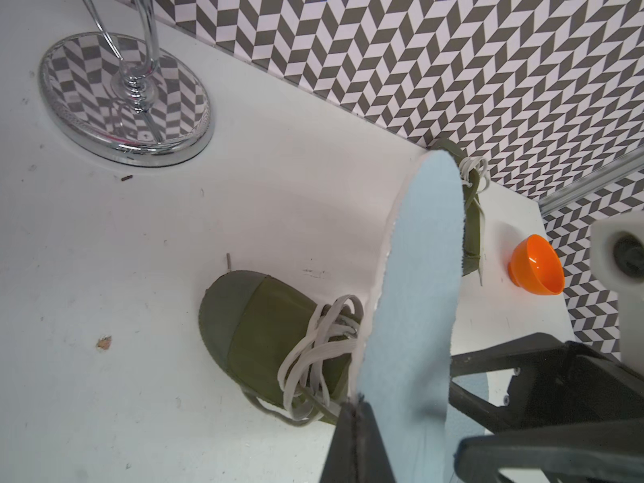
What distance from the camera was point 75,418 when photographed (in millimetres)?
217

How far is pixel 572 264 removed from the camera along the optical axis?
2.154ft

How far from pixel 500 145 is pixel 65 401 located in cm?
77.5

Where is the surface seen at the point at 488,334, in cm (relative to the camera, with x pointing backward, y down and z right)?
(-45.3, 15.0, 28.8)

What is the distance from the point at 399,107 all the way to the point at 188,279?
0.449 metres

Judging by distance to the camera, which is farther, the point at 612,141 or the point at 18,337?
the point at 612,141

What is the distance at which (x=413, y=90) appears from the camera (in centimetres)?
47.7

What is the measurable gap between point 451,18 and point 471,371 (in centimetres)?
45.3

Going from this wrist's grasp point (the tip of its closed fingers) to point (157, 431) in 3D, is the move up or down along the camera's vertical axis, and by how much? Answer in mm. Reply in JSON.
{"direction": "down", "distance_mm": 101}

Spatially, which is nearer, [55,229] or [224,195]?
[55,229]

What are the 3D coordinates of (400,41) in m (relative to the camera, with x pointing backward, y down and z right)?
(-0.413, -0.282, 0.119)

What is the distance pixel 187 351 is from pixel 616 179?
3.011ft

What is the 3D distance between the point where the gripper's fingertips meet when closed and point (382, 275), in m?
0.047

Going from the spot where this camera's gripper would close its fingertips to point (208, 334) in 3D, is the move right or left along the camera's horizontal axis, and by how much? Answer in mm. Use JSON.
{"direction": "left", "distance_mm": 113}

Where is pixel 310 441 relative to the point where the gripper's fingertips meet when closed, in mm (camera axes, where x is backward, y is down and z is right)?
(-187, 145, -16)

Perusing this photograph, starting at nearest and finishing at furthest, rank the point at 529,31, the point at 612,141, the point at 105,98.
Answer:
1. the point at 105,98
2. the point at 529,31
3. the point at 612,141

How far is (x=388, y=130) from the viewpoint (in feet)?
1.798

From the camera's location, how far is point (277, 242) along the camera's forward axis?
0.346 meters

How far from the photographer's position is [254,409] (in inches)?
10.60

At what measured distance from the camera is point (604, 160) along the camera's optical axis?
62.8 centimetres

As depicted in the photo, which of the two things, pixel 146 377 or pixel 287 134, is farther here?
pixel 287 134

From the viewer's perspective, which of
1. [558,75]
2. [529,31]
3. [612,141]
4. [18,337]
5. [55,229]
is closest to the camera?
[18,337]

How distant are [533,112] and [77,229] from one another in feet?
2.393

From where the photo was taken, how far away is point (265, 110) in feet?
1.402

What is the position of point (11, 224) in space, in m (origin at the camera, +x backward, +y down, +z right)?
(-0.246, -0.013, -0.270)

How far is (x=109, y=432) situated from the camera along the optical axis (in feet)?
0.727

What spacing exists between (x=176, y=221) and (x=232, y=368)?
0.530ft
